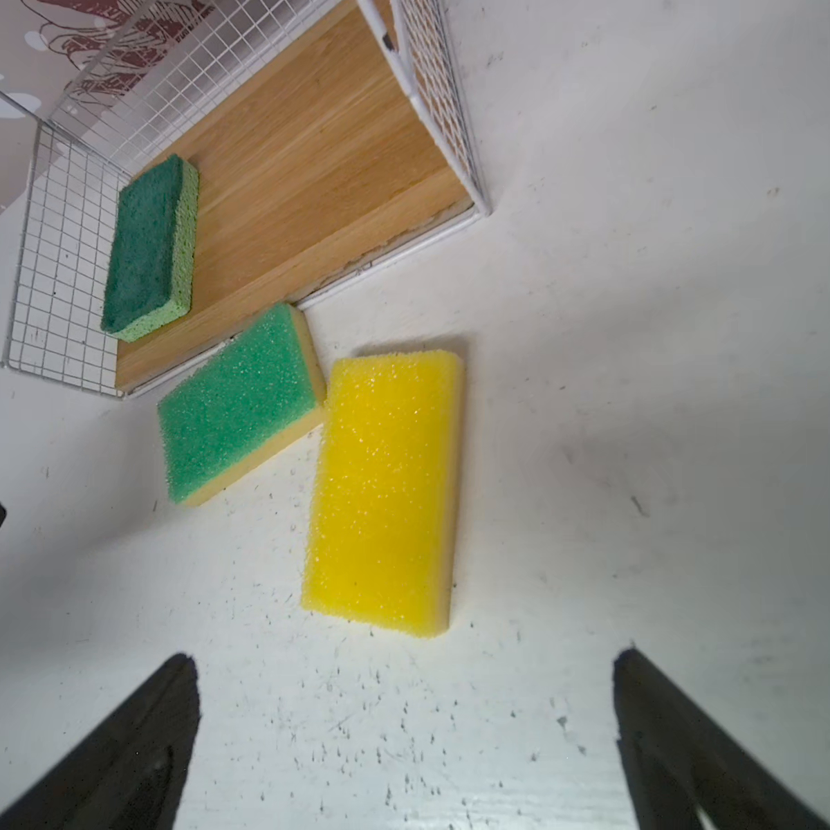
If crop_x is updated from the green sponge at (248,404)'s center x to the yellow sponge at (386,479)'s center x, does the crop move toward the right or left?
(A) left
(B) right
B
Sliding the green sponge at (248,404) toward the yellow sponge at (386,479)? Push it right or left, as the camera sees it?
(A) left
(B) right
B
